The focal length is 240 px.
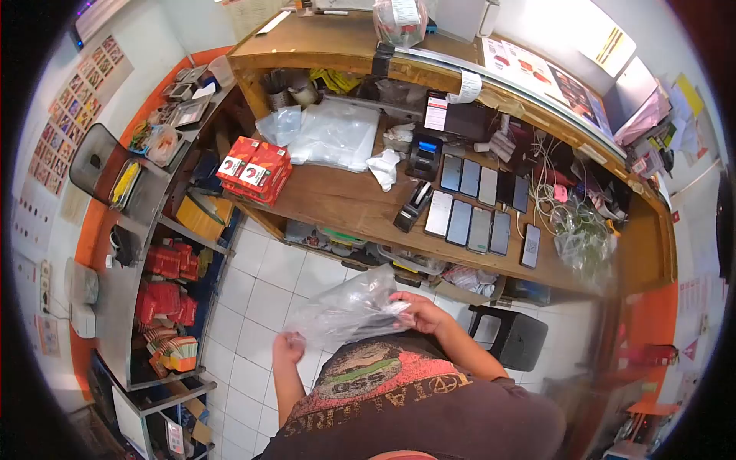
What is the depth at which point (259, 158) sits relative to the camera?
0.720 metres

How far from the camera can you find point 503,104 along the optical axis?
1.708 ft

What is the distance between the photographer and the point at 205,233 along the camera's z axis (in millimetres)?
1309

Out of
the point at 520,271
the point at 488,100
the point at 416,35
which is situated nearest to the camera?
the point at 416,35

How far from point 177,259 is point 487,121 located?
190.4cm

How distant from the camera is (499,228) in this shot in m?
0.777

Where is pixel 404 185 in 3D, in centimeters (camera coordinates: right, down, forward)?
(10.8, -13.6, 81.8)

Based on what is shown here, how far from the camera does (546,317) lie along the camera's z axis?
1.364 metres

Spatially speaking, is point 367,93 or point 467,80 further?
point 367,93

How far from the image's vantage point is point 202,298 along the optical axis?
1326mm

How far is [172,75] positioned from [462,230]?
2.319 metres

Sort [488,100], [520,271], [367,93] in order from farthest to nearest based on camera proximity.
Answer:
1. [367,93]
2. [520,271]
3. [488,100]

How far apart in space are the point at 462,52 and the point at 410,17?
268 millimetres

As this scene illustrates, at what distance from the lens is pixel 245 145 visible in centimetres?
73.3

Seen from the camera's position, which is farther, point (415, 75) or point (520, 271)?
point (520, 271)

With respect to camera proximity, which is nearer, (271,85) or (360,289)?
(360,289)

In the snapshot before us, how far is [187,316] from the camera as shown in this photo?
1173 millimetres

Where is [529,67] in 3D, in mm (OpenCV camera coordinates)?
(554, -562, 565)

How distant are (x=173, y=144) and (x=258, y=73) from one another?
0.539m

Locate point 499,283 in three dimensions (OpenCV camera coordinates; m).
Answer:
(0.703, 0.334, 1.159)

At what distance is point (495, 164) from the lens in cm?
87.0

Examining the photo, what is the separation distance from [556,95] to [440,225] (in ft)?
2.081

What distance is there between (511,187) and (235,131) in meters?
1.926
